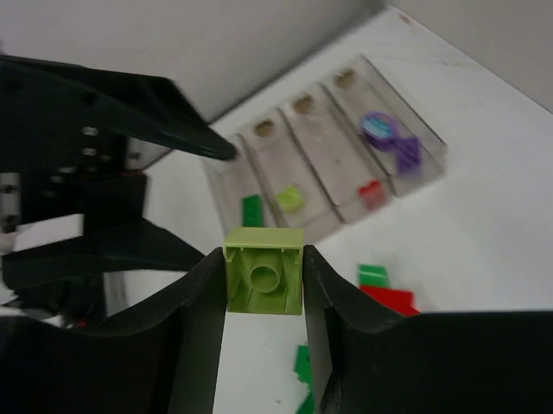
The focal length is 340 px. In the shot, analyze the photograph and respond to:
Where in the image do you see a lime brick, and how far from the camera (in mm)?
[264, 276], 135 mm

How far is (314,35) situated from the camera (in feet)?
2.51

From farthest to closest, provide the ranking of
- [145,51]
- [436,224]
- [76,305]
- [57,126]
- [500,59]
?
[145,51] → [76,305] → [500,59] → [436,224] → [57,126]

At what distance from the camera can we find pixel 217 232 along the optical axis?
0.58 metres

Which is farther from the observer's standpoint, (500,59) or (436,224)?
(500,59)

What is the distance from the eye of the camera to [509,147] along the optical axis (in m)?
0.44

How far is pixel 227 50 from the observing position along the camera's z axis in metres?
0.71

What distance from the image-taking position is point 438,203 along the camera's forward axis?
449 millimetres

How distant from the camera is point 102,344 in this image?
0.04 metres

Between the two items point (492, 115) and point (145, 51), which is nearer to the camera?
point (492, 115)

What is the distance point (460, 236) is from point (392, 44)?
0.39 metres

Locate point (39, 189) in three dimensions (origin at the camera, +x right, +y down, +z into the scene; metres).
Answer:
(-0.147, -0.012, 0.208)

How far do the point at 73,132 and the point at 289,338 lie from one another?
357 millimetres

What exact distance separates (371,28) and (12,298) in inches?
29.97

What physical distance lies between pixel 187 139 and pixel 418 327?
17.4cm

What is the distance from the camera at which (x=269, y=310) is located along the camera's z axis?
5.34 inches

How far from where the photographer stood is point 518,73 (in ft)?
1.49

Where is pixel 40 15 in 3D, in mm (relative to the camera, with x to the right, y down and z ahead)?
(-378, -309, 537)
